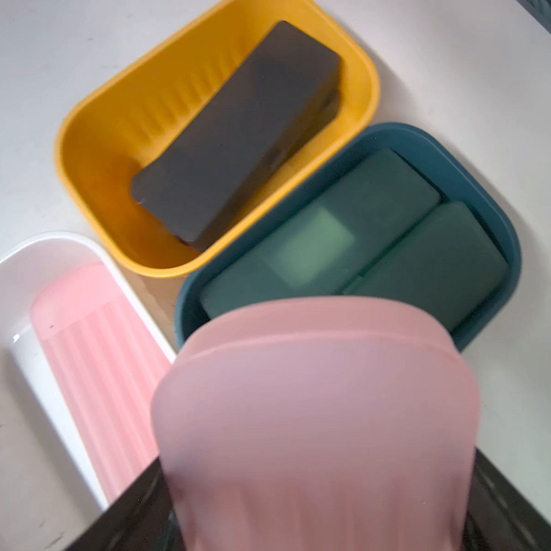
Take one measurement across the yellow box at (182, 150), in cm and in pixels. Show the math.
Real size ≈ 24.7 cm
Edge pixels: (91, 224), (339, 26)
Size in pixels = sqrt((339 - 91)^2 + (224 - 26)^2) = 317 px
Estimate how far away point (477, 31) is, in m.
0.347
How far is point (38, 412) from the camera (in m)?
0.258
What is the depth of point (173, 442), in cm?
7.2
